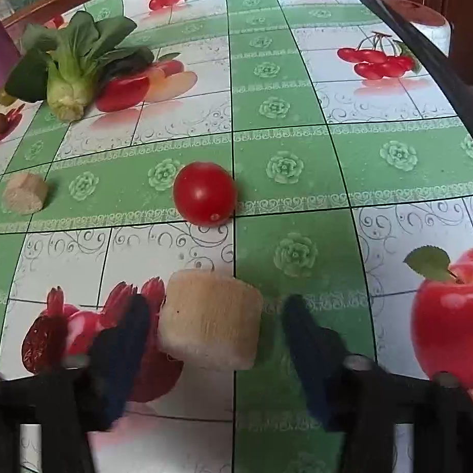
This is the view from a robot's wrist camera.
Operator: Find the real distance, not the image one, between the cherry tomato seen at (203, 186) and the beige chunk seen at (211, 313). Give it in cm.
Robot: 5.9
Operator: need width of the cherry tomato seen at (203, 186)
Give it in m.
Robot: 0.029
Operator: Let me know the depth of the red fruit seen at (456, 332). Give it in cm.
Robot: 9.9
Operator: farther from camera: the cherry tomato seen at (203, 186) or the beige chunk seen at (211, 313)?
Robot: cherry tomato
